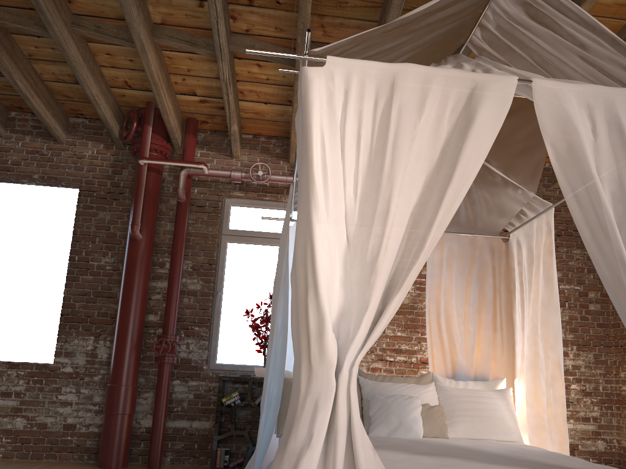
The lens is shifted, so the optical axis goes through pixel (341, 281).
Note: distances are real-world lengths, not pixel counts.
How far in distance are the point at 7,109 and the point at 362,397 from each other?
458 centimetres

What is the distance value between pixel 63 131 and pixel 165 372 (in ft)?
8.72

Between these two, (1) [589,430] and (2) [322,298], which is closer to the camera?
(2) [322,298]

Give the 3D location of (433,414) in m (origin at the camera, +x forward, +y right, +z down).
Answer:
(3.74, 0.65, 0.92)

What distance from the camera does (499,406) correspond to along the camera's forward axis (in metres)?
3.92

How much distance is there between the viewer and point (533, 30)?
2.56 meters

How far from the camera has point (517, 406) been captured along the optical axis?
162 inches

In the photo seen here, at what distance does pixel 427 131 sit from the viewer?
2113 millimetres

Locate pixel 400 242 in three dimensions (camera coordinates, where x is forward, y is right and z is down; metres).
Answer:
(2.05, 0.23, -0.15)

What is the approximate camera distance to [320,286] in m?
1.90

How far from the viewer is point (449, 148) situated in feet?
7.02

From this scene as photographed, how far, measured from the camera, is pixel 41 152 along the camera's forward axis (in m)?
5.43

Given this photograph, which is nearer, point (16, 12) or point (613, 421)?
point (16, 12)

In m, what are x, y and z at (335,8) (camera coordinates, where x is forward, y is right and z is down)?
(3.87, -0.04, -1.96)

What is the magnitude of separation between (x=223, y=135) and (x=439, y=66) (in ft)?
12.7

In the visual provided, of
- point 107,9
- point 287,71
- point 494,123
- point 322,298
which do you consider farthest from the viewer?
point 107,9

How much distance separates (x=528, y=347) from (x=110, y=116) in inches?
165

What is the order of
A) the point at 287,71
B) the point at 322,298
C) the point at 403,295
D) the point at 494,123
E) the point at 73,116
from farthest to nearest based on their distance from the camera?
the point at 73,116
the point at 287,71
the point at 494,123
the point at 403,295
the point at 322,298

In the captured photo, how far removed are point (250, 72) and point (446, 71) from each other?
295 cm

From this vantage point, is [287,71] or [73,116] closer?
[287,71]

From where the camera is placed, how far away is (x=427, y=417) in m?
3.72

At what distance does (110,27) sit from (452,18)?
2.88 metres

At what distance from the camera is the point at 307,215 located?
6.48ft
